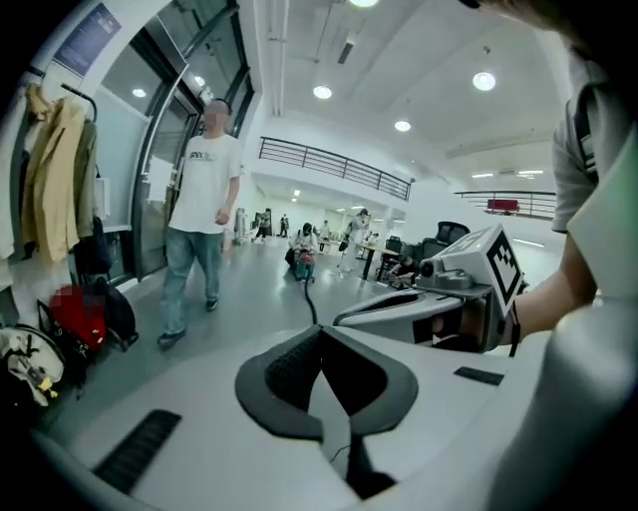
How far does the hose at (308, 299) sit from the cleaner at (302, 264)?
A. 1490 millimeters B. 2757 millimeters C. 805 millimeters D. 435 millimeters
C

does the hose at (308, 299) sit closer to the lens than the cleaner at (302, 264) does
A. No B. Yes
B

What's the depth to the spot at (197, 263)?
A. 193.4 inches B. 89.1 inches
B

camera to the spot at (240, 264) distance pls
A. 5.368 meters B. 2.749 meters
B

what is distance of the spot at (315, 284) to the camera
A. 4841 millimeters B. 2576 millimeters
B

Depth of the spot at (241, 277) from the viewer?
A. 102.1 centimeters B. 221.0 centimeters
B

